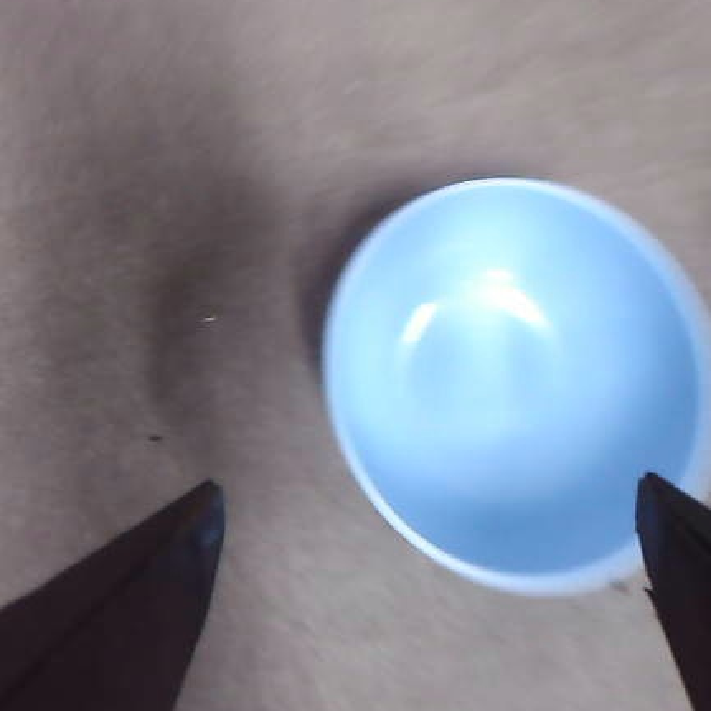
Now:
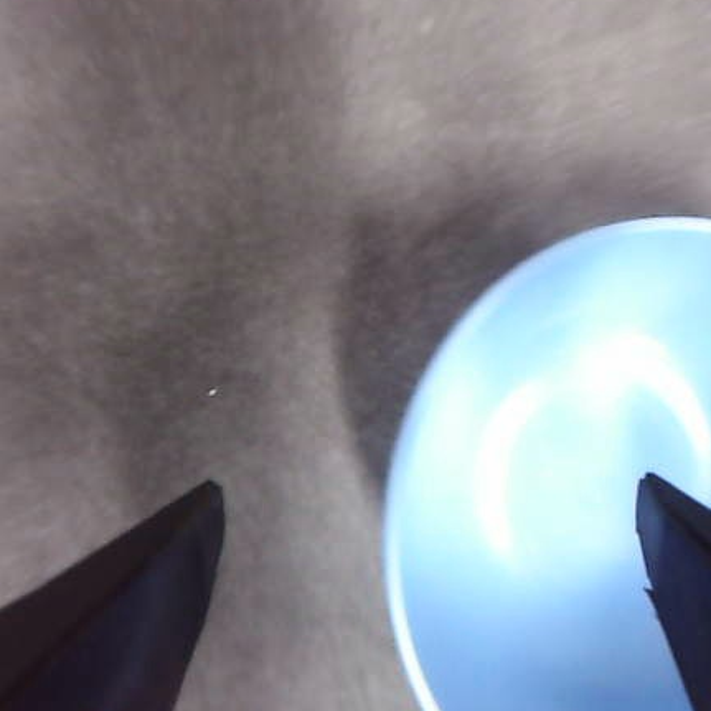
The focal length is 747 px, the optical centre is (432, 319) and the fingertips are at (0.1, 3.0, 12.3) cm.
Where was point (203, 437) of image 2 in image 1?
[204, 349]
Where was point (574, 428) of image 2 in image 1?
[462, 335]
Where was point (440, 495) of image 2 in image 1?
[370, 376]
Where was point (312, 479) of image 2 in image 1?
[282, 380]
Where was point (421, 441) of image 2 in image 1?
[346, 337]
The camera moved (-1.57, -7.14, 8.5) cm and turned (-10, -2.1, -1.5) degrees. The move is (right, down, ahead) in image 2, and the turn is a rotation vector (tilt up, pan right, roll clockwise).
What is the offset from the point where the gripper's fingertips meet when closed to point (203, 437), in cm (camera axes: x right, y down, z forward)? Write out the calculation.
Same point in image 1: (204, 349)
Lens distortion: small
With the camera's turn undone = (204, 349) rotated by (10, 2.1, 1.5) degrees = (233, 213)
Parallax in y = 213 − 437 = -224 px
Pixels from centre = 213 − 319 = -106 px
Depth = (focal length × move down − pixels from centre × move ahead) ÷ parallax = (747 × (-7.14) − (-106) × 8.5) ÷ (-224) = (-5333.58 − (-901)) ÷ (-224) = -4432.58 ÷ (-224) = 19.8 cm
Right of the camera = (x − centre x) × depth ÷ focal length = (203 − 432) × 19.8 ÷ 747 = -6.1 cm
Down from the camera = (y − centre y) × depth ÷ focal length = (437 − 319) × 19.8 ÷ 747 = 3.1 cm
From the fingertips = (right, down, depth) − fingertips = (-6.1, 3.1, 19.8) − (0.1, 3.0, 12.3) = (-6.2, 0.1, 7.5) cm
Between the fingers? no
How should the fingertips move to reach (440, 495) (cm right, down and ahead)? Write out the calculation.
Same point in image 1: (370, 376)
Lens distortion: small
With the camera's turn undone = (370, 376) rotated by (10, 2.1, 1.5) degrees = (398, 244)
Parallax in y = 244 − 495 = -251 px
Pixels from centre = 244 − 319 = -75 px
Depth = (focal length × move down − pixels from centre × move ahead) ÷ parallax = (747 × (-7.14) − (-75) × 8.5) ÷ (-251) = (-5333.58 − (-637.5)) ÷ (-251) = -4696.08 ÷ (-251) = 18.7 cm
Right of the camera = (x − centre x) × depth ÷ focal length = (440 − 432) × 18.7 ÷ 747 = 0.2 cm
Down from the camera = (y − centre y) × depth ÷ focal length = (495 − 319) × 18.7 ÷ 747 = 4.4 cm
From the fingertips = (right, down, depth) − fingertips = (0.2, 4.4, 18.7) − (0.1, 3.0, 12.3) = (0.1, 1.4, 6.4) cm
Between the fingers? no
